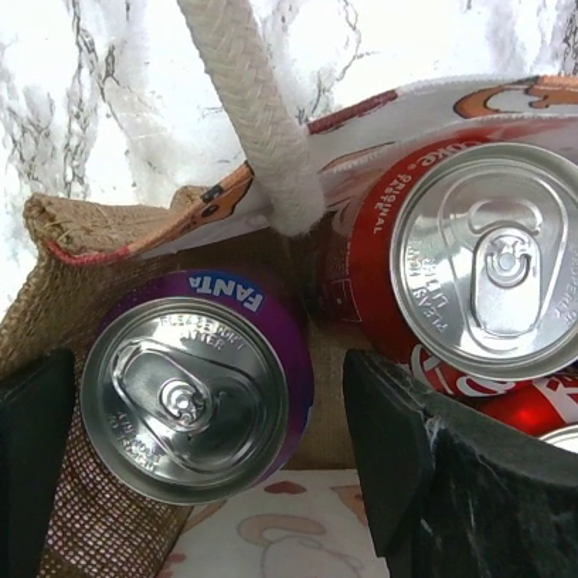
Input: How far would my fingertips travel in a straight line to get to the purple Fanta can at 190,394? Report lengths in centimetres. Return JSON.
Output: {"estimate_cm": 1.5}
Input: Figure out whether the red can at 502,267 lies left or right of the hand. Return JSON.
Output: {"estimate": "right"}
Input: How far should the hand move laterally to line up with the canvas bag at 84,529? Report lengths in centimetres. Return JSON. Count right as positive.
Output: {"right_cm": -3.5}
